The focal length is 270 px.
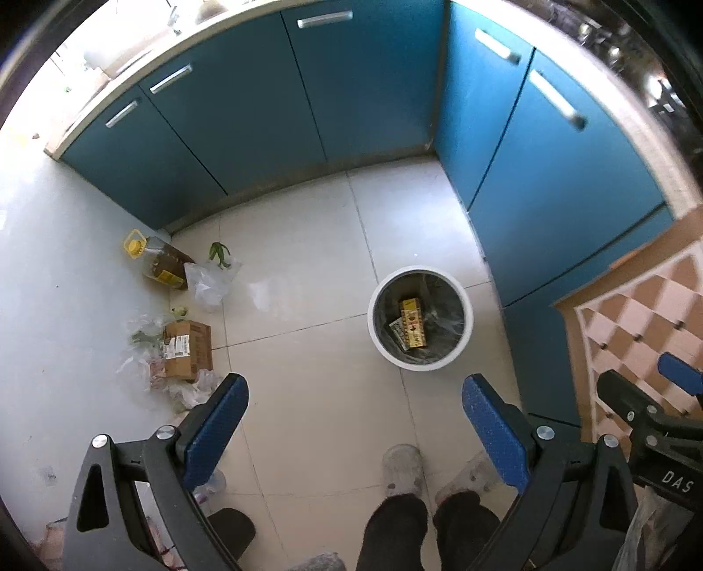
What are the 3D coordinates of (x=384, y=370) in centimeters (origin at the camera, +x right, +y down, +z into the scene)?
(10.2, 23.3, 81.7)

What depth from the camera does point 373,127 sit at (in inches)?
30.39

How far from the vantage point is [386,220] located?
939 millimetres

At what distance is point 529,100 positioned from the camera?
31.3 centimetres

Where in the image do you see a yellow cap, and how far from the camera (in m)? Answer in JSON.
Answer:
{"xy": [135, 247], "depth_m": 0.691}

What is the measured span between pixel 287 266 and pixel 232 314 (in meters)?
0.28

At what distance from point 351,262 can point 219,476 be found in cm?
96.6

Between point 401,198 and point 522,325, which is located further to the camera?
point 401,198

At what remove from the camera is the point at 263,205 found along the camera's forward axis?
103.0 cm

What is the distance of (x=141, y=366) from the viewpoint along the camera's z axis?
0.67 meters

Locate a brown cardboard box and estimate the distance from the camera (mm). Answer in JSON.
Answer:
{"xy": [186, 349], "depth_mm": 767}

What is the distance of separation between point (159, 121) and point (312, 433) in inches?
42.79

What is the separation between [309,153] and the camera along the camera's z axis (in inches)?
33.02

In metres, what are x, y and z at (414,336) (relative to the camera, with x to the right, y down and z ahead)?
(0.176, 0.113, 0.739)

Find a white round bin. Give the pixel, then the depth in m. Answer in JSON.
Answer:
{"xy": [465, 327], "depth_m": 0.582}

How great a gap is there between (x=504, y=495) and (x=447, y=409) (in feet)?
1.49

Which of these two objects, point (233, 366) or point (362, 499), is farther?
point (233, 366)

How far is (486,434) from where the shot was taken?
0.09m

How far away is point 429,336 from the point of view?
75.2 cm

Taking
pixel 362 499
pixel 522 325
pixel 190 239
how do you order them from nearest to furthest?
pixel 522 325
pixel 362 499
pixel 190 239
